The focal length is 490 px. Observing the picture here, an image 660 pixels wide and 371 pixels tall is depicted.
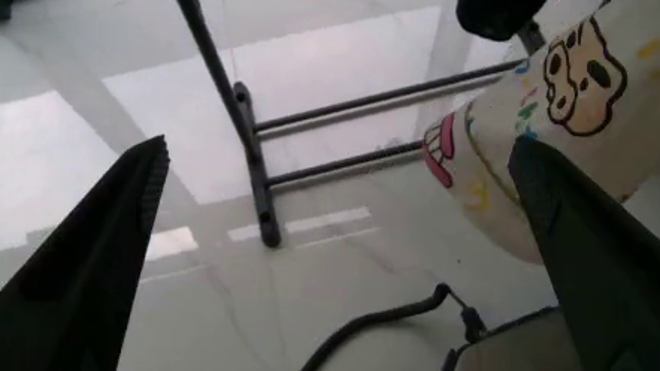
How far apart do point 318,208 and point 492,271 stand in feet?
1.240

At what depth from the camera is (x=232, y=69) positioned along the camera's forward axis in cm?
122.3

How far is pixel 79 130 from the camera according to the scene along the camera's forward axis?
1167mm

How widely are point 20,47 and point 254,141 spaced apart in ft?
2.480

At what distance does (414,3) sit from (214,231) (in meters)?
0.787

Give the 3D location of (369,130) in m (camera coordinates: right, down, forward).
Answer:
(0.091, -0.128, 1.151)

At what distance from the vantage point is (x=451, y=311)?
99.3 cm

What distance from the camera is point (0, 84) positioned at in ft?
4.014

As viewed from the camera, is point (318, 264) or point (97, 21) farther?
point (97, 21)

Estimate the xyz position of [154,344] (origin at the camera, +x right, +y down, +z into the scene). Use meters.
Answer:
(-0.353, 0.319, 0.972)

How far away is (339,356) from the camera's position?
960 mm

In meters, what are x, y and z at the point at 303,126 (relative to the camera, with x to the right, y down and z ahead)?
(-0.064, -0.141, 1.160)

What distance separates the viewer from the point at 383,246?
3.436 feet

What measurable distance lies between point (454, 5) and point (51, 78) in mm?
1080

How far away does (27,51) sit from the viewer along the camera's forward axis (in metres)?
1.265

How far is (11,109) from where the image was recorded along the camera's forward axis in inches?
46.92

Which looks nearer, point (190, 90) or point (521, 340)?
point (521, 340)

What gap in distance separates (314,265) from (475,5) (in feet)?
1.910

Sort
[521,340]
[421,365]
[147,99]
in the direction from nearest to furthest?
[521,340] < [421,365] < [147,99]

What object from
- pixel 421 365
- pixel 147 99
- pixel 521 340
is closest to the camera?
pixel 521 340

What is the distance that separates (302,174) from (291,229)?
0.126m

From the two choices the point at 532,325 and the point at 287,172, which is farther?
the point at 287,172

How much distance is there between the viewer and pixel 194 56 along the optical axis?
1245 millimetres
